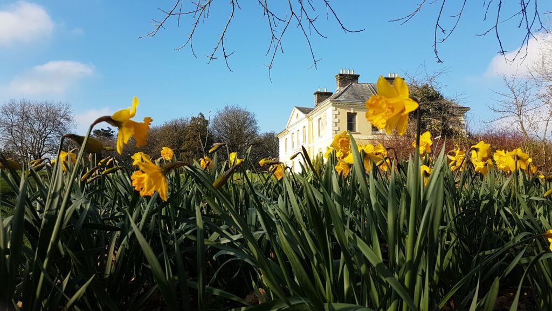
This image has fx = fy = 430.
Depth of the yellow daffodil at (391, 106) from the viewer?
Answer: 62.4 centimetres or so.
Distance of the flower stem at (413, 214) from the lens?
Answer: Roughly 62.6 centimetres from the viewpoint.
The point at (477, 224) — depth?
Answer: About 75.8 centimetres.
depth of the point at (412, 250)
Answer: 62.8 centimetres from the camera.
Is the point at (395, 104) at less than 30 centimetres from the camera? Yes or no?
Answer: no
